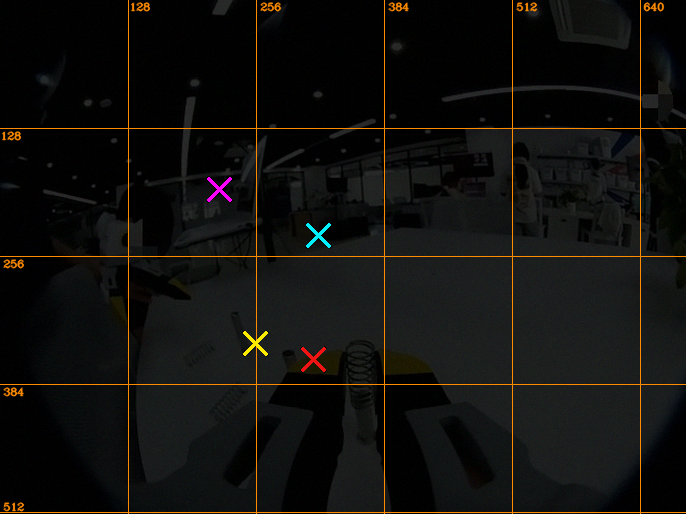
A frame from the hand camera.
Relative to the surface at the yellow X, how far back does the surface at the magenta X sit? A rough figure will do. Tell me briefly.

by 15 ft

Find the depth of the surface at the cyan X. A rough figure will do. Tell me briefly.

Around 17 ft.

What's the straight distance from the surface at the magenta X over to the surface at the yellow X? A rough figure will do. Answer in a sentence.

That's roughly 19 ft.

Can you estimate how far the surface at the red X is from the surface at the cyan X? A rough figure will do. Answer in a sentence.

I get 17 ft.

